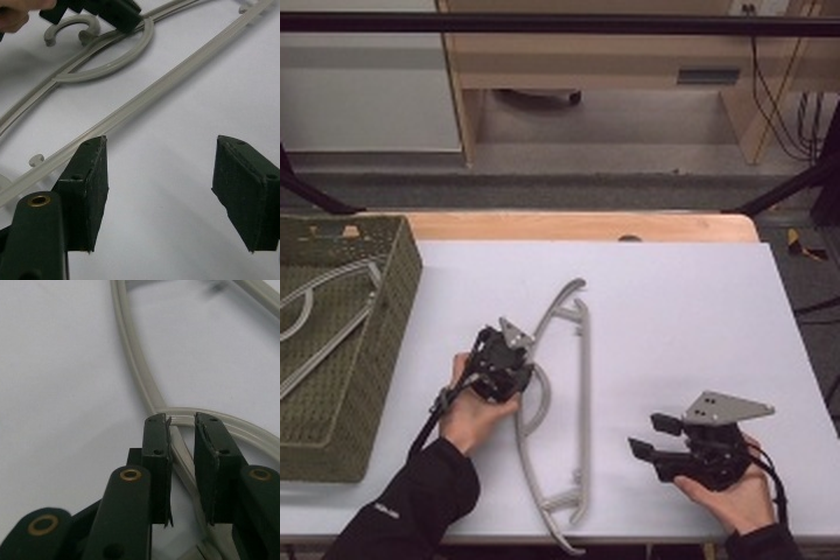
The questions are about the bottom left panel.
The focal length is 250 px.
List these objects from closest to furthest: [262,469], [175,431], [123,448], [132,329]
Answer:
[262,469]
[175,431]
[123,448]
[132,329]

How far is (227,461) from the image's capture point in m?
0.07

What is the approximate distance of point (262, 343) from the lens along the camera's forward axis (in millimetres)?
133

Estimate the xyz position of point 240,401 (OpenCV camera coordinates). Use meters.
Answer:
(0.050, -0.009, 0.121)

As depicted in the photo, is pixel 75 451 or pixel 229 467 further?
pixel 75 451

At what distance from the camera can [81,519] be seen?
6.3 centimetres

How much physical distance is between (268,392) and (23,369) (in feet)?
0.44

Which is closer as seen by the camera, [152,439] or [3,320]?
[152,439]

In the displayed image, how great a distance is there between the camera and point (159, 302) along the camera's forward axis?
15.3cm

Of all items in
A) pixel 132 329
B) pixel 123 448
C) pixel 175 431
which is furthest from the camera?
pixel 132 329

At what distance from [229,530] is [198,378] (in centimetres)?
7.5

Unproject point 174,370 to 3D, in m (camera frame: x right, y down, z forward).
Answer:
(0.018, -0.026, 0.133)

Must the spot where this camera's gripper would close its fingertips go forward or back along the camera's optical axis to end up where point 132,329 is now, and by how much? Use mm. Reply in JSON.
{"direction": "forward", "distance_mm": 32}

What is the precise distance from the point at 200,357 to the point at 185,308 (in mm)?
36

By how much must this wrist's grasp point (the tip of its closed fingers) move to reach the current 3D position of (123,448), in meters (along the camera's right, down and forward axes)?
(-0.025, 0.006, 0.008)

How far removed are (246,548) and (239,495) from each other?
0.01m

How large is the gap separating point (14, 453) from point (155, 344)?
3.65 inches

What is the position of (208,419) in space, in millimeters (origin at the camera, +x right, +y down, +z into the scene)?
(25, 0, 91)

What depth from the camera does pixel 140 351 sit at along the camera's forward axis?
0.456 feet

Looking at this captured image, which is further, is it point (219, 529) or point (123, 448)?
point (123, 448)

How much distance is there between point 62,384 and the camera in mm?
140

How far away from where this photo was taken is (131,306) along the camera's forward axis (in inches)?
6.11

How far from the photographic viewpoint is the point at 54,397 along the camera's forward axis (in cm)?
13.8

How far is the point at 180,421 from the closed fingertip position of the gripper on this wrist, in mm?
12

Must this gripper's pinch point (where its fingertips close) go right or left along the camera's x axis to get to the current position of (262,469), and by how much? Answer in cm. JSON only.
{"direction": "right", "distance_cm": 1.7}

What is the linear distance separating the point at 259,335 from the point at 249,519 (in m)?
0.11

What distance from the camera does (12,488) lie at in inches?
4.78
